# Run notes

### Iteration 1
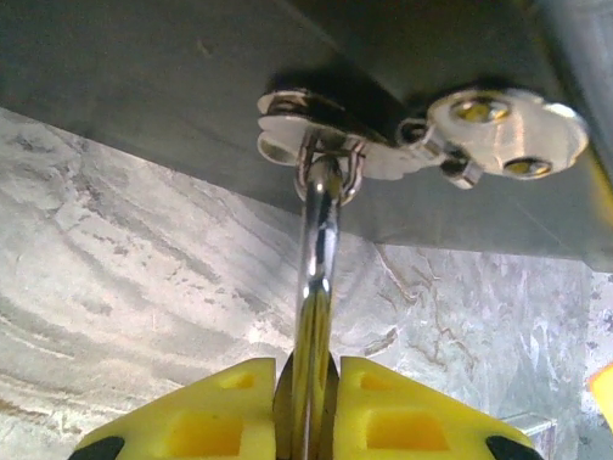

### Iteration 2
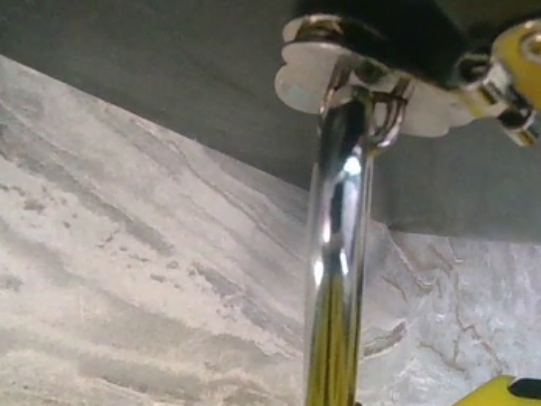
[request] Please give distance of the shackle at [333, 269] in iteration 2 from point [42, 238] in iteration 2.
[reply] 55 millimetres
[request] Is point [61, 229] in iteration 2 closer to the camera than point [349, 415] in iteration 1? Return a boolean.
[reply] False

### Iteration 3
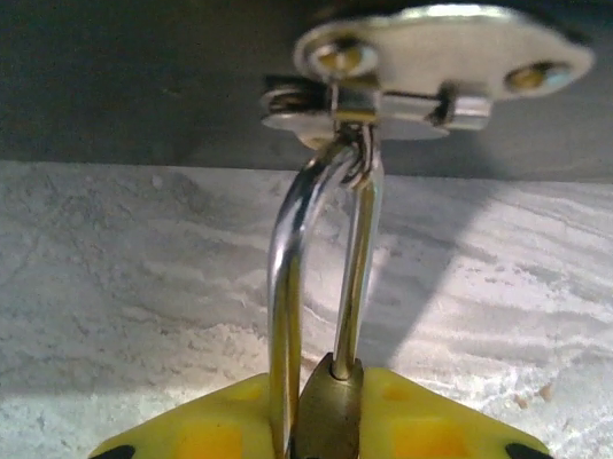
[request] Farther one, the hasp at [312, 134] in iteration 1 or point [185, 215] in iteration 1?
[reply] Point [185, 215] in iteration 1
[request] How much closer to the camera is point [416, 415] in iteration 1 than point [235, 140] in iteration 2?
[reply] 41 millimetres

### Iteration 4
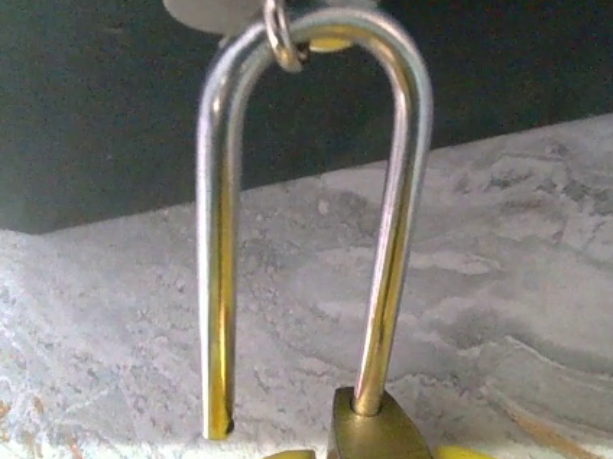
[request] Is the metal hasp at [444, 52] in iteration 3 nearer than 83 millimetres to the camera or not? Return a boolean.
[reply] True
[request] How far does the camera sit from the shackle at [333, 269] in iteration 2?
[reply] 65 millimetres
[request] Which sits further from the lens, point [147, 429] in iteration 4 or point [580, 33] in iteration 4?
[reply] Point [147, 429] in iteration 4
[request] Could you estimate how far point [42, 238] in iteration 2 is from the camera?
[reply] 99 millimetres
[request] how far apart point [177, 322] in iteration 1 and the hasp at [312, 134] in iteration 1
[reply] 68 millimetres
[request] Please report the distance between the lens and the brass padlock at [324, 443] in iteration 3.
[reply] 80 millimetres
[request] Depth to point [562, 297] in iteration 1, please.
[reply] 439 millimetres
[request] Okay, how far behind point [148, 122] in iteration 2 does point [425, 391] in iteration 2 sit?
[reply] 91 millimetres
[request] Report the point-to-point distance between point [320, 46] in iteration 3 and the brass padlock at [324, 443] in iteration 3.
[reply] 66 millimetres
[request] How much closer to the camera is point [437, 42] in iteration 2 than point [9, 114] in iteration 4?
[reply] 26 millimetres
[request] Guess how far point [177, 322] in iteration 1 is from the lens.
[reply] 112 millimetres
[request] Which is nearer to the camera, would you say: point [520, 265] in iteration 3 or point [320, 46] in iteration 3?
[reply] Point [320, 46] in iteration 3
